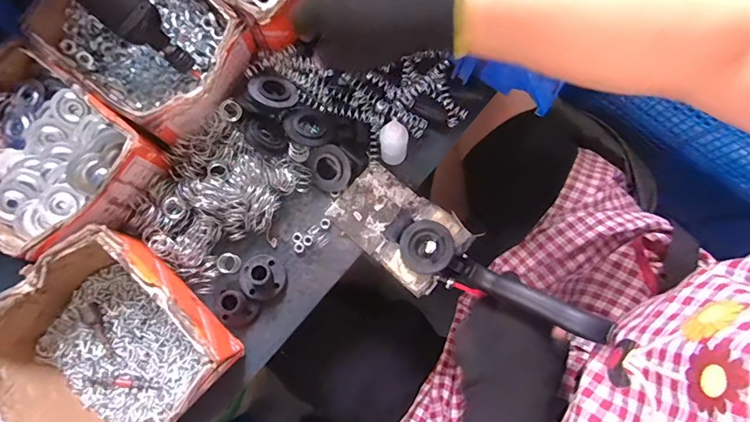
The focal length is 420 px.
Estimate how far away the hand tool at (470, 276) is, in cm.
36.1
